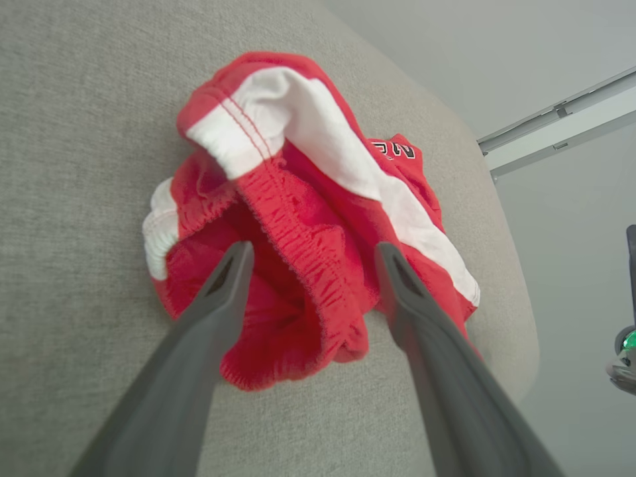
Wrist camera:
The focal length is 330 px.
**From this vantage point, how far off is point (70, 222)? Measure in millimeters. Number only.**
129

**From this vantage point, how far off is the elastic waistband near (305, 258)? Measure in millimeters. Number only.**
116

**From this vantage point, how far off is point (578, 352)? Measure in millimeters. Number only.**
961

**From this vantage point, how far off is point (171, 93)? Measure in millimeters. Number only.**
172

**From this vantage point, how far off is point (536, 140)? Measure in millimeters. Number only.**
996

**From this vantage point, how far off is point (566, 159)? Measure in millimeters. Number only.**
952

